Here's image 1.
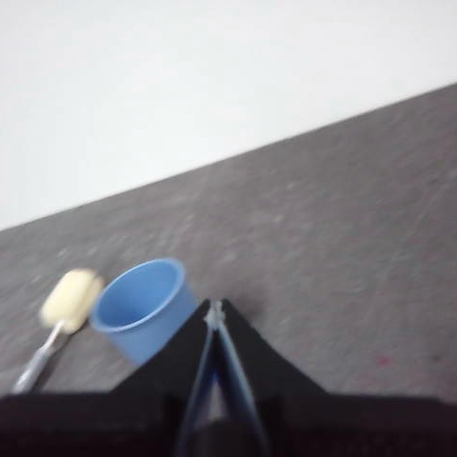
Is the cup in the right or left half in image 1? Left.
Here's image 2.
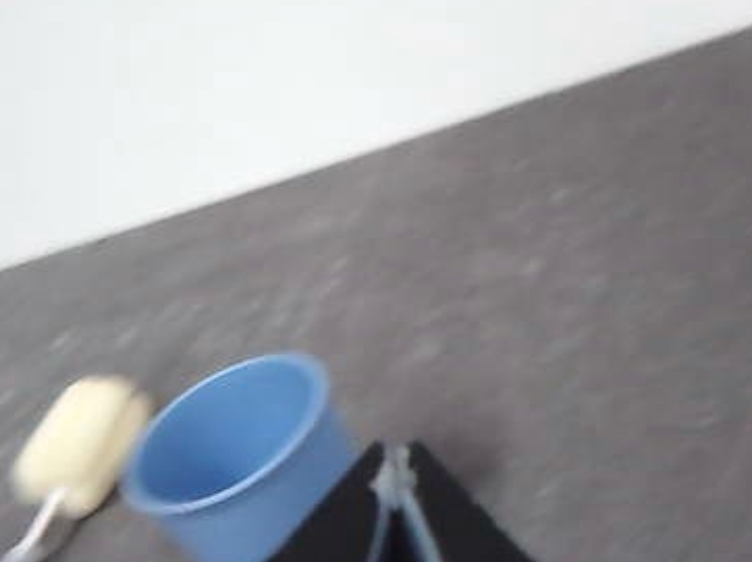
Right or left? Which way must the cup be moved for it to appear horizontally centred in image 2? Right.
